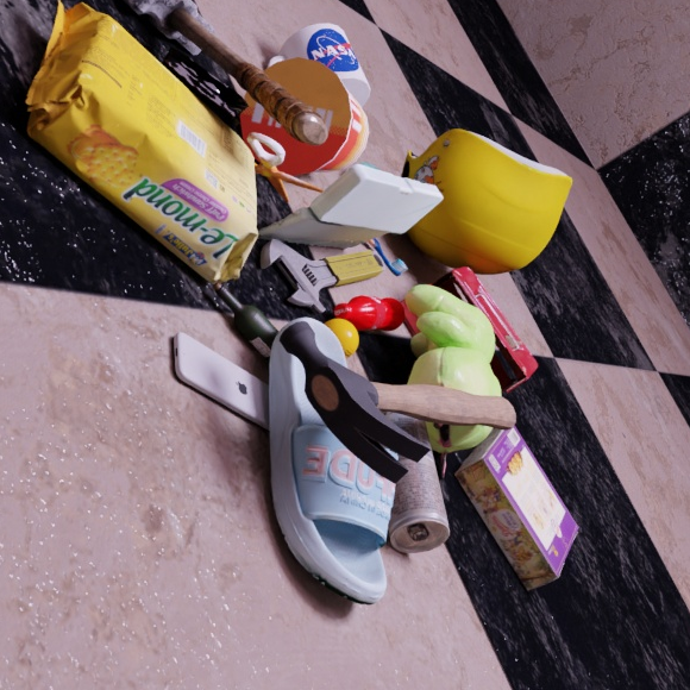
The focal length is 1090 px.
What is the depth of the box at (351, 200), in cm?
112.2
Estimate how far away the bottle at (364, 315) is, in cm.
114.3
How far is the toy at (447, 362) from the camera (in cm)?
113.2
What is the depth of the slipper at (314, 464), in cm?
87.5
